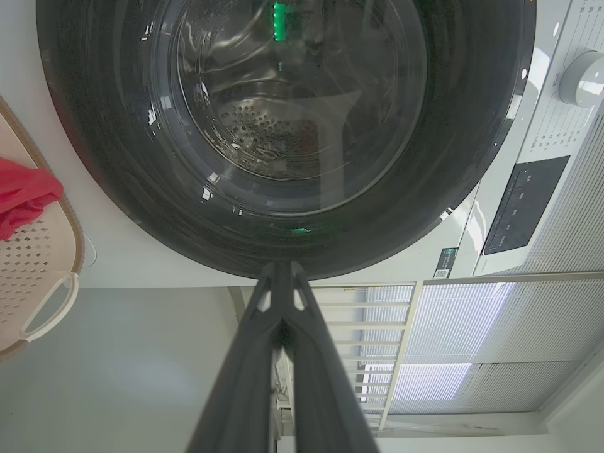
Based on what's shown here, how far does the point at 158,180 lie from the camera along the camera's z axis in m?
0.368

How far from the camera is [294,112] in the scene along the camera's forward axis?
0.387m

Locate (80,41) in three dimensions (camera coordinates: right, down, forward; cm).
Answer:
(-21.5, -18.1, 27.2)

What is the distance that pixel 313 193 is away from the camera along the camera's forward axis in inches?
16.96

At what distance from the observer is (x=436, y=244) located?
0.470 meters

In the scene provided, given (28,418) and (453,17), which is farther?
(28,418)

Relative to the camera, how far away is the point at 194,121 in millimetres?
388

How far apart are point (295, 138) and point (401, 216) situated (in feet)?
0.552

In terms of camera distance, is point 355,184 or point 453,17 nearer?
point 453,17

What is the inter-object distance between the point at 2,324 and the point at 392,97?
20.91 inches

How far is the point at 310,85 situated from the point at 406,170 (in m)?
0.154

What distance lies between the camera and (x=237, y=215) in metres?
0.413

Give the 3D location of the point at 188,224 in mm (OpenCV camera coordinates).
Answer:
(-149, -2, 394)

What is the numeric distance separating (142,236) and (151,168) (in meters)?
0.146

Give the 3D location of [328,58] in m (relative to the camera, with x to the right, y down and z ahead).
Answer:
(0.031, -0.195, 0.352)

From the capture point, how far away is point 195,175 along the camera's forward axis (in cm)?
39.8

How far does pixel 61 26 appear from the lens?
0.265 metres

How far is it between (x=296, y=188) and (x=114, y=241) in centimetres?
30.0

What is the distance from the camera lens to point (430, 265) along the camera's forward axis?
19.49 inches

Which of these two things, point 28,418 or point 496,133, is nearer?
point 496,133

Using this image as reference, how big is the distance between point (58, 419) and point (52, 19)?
64.8cm
